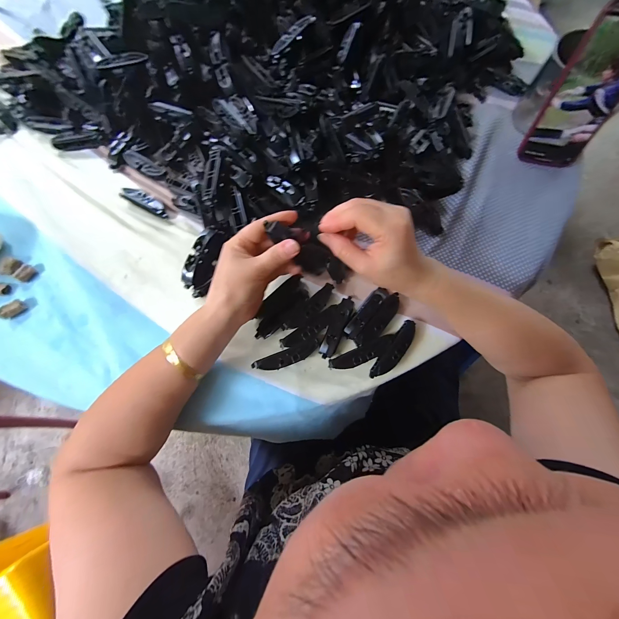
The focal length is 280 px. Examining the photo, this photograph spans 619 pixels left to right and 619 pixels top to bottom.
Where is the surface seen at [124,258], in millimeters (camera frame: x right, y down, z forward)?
(-251, -69, 377)

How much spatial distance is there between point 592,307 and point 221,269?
1.556 m

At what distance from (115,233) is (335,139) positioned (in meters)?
0.324

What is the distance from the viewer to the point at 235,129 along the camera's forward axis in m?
0.354

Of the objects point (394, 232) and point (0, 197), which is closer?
point (394, 232)

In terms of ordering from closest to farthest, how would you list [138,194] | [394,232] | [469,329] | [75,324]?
[394,232]
[469,329]
[75,324]
[138,194]

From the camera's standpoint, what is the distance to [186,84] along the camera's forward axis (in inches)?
15.44

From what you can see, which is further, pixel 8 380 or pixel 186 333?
pixel 8 380

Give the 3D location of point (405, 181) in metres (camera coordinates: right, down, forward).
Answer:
(0.131, -0.173, 0.377)

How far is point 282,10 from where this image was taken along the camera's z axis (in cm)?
41.4

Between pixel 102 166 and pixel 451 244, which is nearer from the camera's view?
pixel 451 244

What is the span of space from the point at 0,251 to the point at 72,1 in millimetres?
589

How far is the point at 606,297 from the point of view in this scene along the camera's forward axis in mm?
1154

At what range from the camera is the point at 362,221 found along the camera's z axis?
9.51 inches

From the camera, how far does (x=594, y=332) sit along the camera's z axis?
114.5 centimetres

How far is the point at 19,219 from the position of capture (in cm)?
40.0

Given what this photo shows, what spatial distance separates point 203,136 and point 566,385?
21.14 inches

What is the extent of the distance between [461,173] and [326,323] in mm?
294

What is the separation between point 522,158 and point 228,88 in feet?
1.393

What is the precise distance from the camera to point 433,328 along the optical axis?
0.332 meters

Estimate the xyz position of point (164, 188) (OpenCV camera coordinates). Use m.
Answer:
(-0.209, -0.174, 0.401)

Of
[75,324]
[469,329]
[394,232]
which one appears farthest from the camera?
[75,324]

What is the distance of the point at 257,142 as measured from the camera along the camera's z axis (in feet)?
1.175
